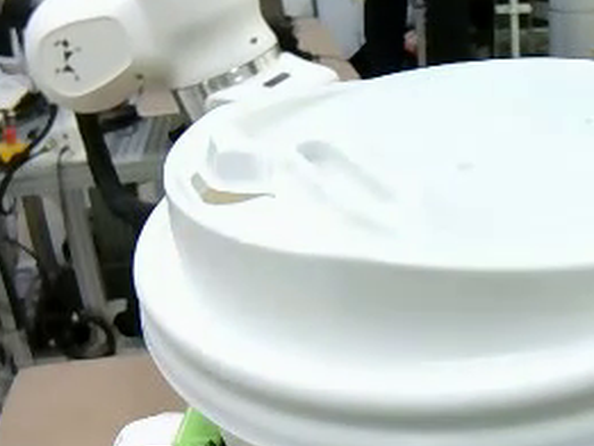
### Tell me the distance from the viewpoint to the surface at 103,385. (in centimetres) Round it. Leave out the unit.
100

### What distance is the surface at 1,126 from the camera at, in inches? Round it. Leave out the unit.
100

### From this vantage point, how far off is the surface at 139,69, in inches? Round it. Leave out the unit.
22

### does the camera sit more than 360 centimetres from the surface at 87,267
Nope.

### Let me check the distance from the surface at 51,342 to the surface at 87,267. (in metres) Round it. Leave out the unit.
0.28

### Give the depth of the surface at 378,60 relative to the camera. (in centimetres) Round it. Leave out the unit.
514

